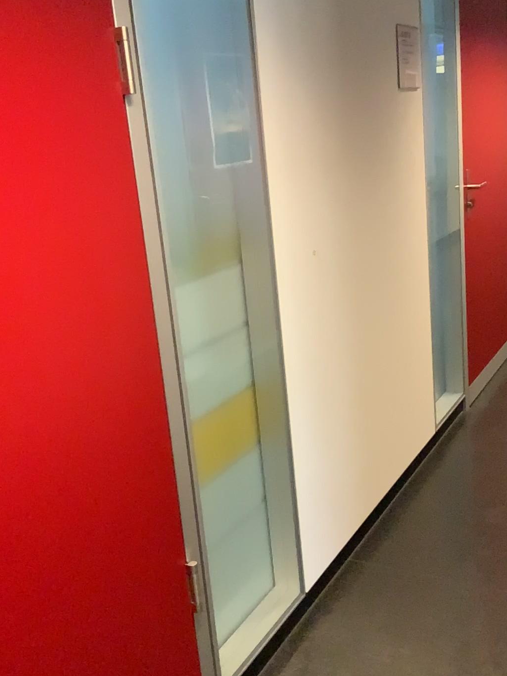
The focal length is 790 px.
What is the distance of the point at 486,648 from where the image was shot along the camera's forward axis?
6.98ft

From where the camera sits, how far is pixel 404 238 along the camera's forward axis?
9.58ft

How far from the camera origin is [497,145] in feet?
12.8

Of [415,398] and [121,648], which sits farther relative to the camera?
[415,398]

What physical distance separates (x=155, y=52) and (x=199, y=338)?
681 millimetres

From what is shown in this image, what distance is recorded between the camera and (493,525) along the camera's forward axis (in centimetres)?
274

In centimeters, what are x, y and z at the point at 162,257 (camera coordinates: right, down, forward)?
(-19, -17, 165)

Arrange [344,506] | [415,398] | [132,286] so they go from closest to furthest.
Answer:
[132,286], [344,506], [415,398]

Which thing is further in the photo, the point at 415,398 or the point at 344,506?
the point at 415,398

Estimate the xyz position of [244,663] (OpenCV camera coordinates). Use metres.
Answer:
(-0.02, 0.85, 2.11)

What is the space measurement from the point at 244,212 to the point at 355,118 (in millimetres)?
645

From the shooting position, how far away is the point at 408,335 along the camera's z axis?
9.88 ft

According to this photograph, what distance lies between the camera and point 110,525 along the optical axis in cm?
157

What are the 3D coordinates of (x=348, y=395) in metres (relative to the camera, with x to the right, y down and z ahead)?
(0.31, 0.18, 2.56)

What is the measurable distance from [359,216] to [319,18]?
0.62 m

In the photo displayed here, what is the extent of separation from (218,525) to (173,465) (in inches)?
18.3

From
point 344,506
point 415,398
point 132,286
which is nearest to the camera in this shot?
point 132,286

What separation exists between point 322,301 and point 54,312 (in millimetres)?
1123

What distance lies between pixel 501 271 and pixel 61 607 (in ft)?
11.2

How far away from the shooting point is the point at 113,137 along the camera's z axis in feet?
4.99

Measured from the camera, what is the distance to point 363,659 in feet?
7.02

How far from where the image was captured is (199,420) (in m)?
2.02
